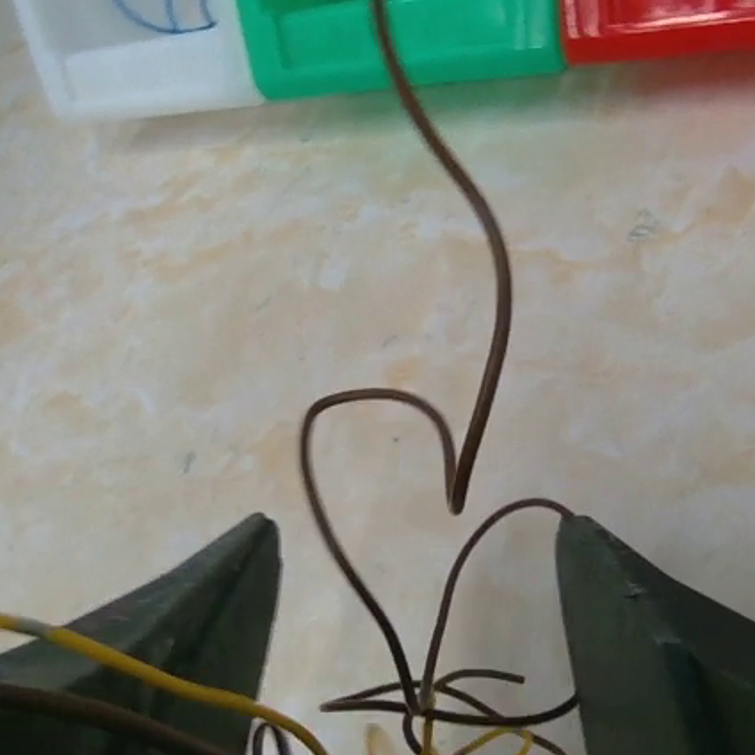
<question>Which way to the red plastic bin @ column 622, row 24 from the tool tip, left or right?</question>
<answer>Right.</answer>
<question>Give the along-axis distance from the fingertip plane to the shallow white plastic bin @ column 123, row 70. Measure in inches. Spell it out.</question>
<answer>Nine inches.</answer>
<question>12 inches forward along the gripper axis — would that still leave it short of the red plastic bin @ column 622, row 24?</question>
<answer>Nope.</answer>
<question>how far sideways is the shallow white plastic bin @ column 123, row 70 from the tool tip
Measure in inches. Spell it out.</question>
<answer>Left by five inches.</answer>
